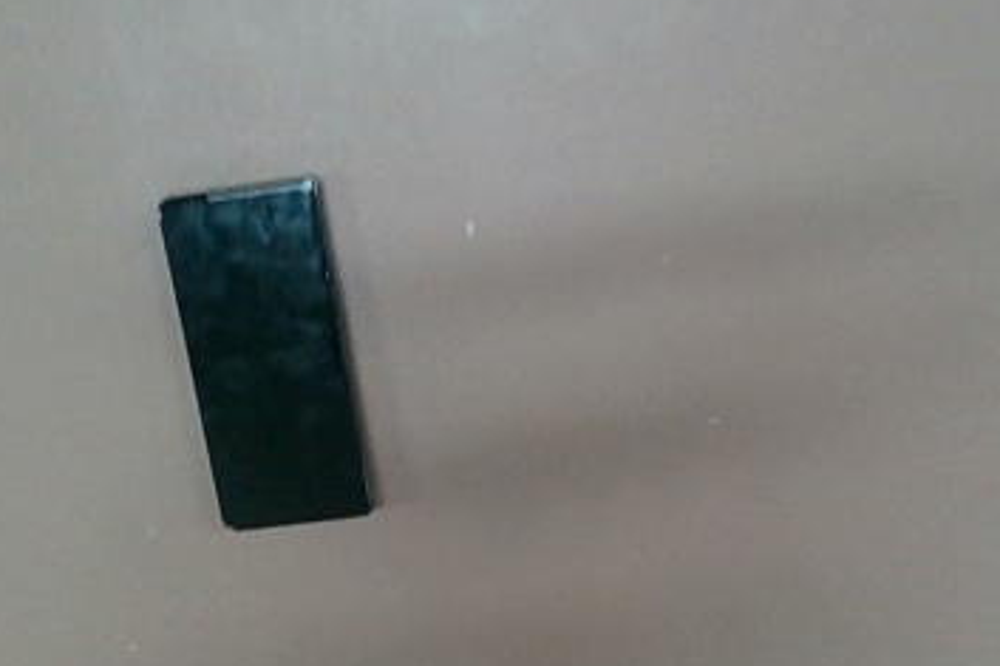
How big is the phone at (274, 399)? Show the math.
Physical size ≈ 15.6 cm
Edge pixels: (236, 189), (297, 524)
Size in the image = √((297 - 236)² + (524 - 189)²) = 341 px
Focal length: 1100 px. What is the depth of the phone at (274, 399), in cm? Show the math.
Distance = focal length × physical size / size in the image = 1100 × 15.6 / 341 = 50.3 cm
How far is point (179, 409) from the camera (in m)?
0.511
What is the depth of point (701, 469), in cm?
52.2
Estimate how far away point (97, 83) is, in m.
0.472
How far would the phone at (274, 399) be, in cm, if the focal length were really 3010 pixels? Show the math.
Distance = focal length × physical size / size in the image = 3010 × 15.6 / 341 = 137.7 cm
